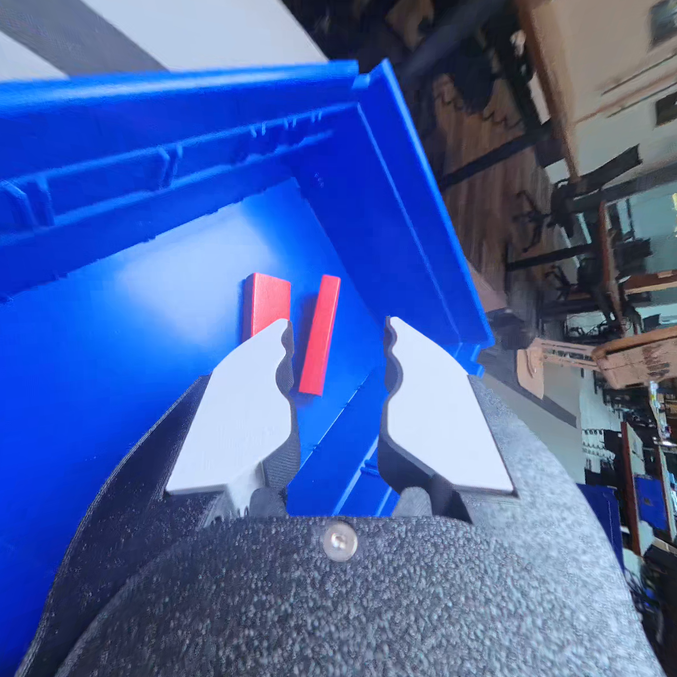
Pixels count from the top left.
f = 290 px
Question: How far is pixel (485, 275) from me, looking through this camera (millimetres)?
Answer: 2463 millimetres.

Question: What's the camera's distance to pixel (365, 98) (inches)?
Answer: 7.3 inches.

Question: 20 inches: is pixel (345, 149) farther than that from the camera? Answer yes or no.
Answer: No.

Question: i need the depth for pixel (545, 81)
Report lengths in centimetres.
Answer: 115.2 centimetres.

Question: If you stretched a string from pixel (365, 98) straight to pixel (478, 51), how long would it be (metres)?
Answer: 1.920 metres.

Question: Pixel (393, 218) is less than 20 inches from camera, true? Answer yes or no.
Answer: Yes.

